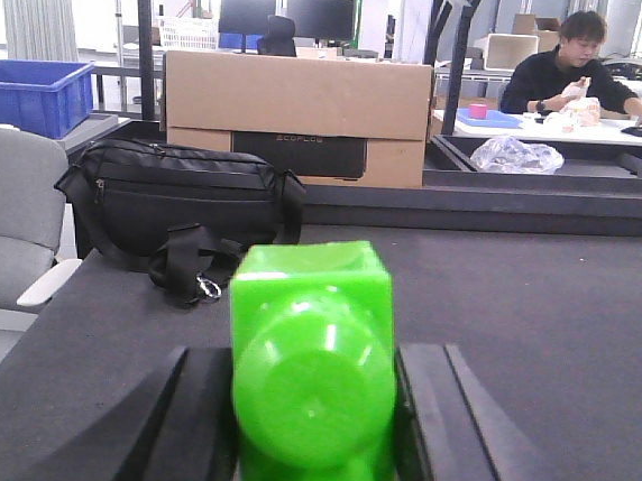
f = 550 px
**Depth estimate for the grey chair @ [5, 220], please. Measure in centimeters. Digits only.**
115.3

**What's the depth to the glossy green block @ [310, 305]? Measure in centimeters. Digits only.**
8.9

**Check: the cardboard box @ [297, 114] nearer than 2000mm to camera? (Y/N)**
Y

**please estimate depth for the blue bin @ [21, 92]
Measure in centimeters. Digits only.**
136.3

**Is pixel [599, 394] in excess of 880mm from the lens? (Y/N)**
N

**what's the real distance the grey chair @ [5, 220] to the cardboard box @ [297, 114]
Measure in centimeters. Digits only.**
68.3

